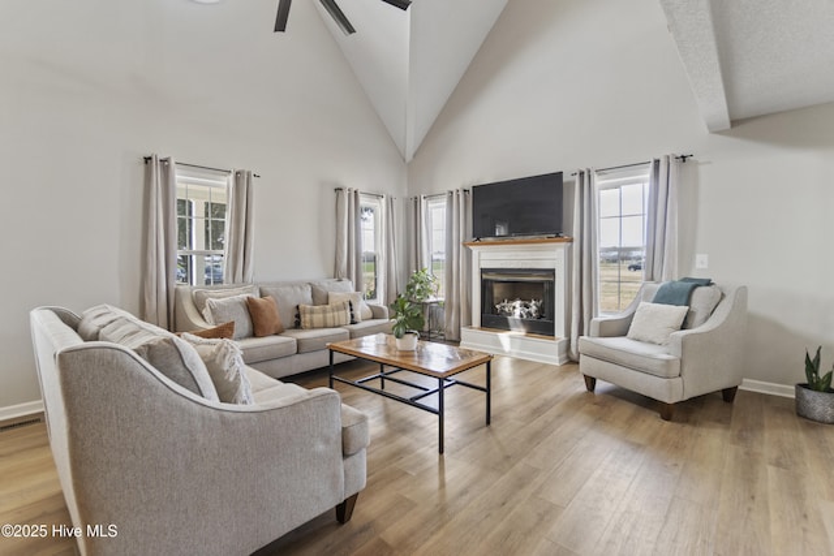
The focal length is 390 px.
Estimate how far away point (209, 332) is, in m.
2.640
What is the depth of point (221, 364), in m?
1.568
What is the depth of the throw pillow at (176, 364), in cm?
132.1
